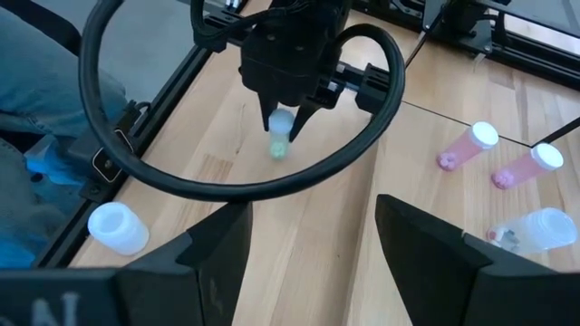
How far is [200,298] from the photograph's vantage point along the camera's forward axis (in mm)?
59

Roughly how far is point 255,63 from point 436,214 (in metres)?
0.24

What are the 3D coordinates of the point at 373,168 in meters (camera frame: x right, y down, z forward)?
(0.092, 0.007, 0.319)

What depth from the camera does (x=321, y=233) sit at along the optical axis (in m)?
0.32

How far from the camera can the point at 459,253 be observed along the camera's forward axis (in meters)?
0.07

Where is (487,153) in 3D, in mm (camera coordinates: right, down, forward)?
(242, -11, 356)

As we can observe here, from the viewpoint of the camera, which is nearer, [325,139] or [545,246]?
[545,246]

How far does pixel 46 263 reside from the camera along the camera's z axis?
263 mm

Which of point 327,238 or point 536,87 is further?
point 536,87

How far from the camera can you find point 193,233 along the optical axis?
7.6cm

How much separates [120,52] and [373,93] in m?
1.49

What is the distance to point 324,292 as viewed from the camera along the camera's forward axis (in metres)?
0.29

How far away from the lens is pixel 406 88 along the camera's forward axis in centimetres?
45.4

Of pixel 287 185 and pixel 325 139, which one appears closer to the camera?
pixel 287 185

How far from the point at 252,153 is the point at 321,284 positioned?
0.16 m

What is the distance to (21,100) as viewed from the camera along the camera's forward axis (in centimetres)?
55.6

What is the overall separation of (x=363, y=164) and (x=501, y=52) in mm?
369

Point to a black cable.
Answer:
(235, 192)
